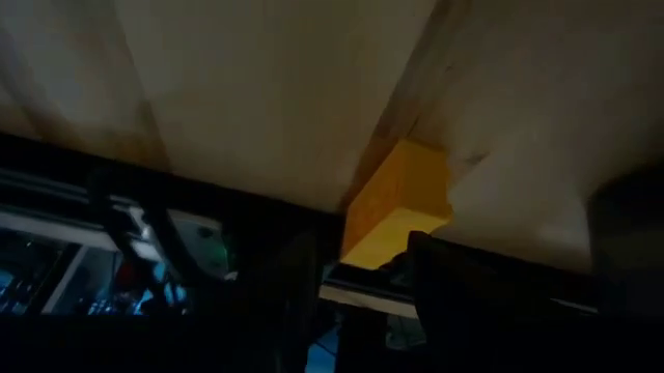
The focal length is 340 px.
What distance is the yellow brick at x=397, y=202 from the camera at? Answer in a sentence. -> It's about 11.7 centimetres away.
Which lies at the greater depth: the spot at x=111, y=87 or the spot at x=277, y=48? Answer in a sentence. -> I'd go with the spot at x=111, y=87.
Depth ordering question: the spot at x=153, y=122 in front of the spot at x=466, y=102 relative to the camera? True or false? -> False
Length of the straight line joining the spot at x=595, y=216 and the spot at x=277, y=164? Answer in a sentence. -> The distance is about 14.2 centimetres.
In this picture, how far from the camera is the spot at x=277, y=164? Answer in a sentence. -> It's about 16.3 centimetres away.
distance from the spot at x=111, y=87 to the yellow brick at x=397, y=202? Answer in a sentence. -> They're about 12.4 centimetres apart.
